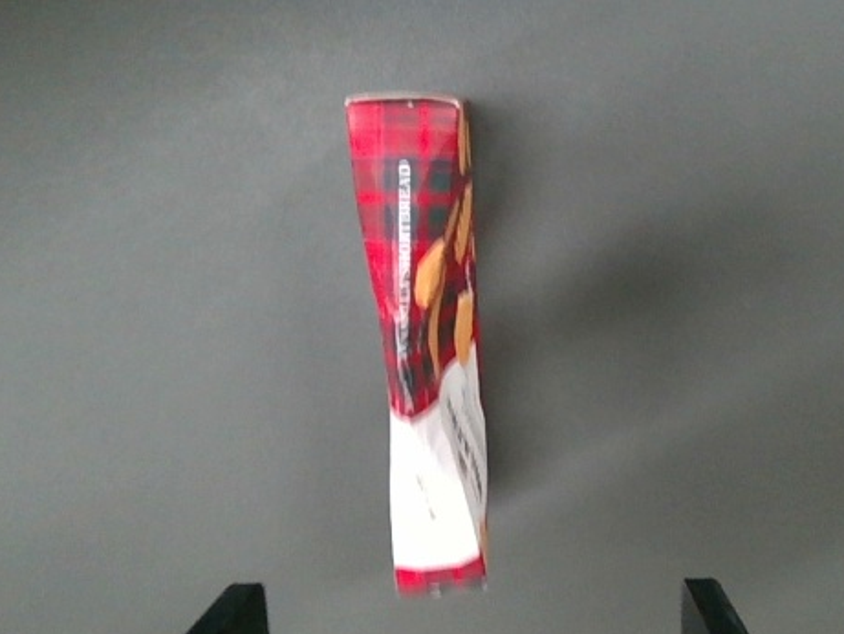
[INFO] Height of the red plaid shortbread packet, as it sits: 111 mm
